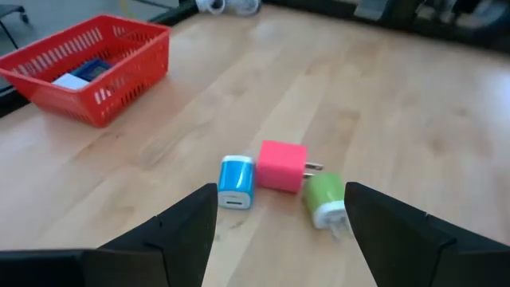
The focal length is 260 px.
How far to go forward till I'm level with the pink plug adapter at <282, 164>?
About 103mm.
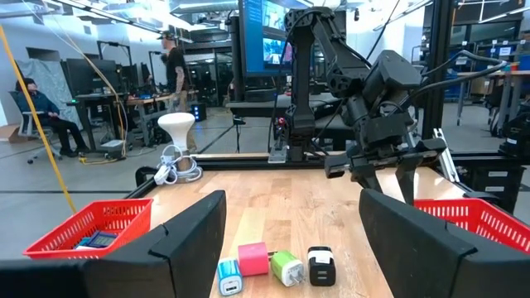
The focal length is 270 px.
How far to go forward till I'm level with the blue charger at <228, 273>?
About 170mm.
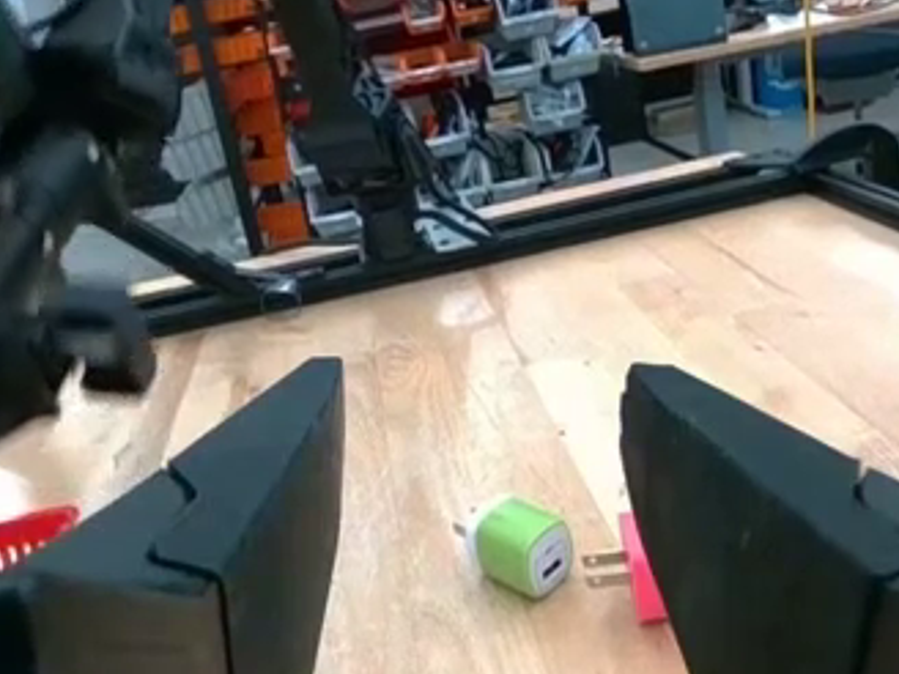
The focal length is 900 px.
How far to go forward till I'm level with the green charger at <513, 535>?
About 199mm.
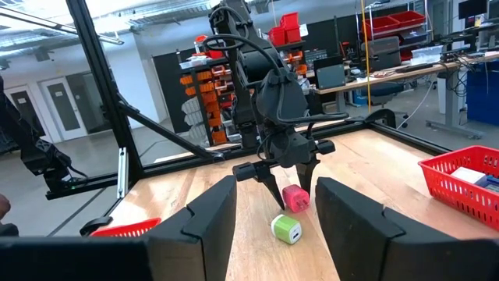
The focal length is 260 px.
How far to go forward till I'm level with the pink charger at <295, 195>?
About 263mm.
